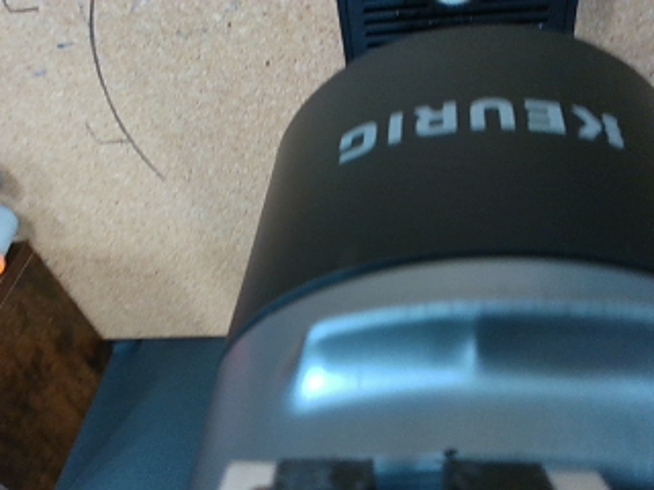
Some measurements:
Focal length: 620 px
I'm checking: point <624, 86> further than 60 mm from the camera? Yes
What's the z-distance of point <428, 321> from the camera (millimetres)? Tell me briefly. The distance between the lens and point <428, 321> is 88 mm.
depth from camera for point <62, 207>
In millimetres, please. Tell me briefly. The distance between the lens and point <62, 207> is 493 mm.
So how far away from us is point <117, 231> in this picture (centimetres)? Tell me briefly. Seen from the camera, point <117, 231> lies at a depth of 50.7 cm.
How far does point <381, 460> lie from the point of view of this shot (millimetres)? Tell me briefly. From the viewpoint of this photo, point <381, 460> is 83 mm away.
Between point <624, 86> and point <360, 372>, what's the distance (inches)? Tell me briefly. Measured in 3D, the distance from point <624, 86> to point <360, 372> is 3.7 in.
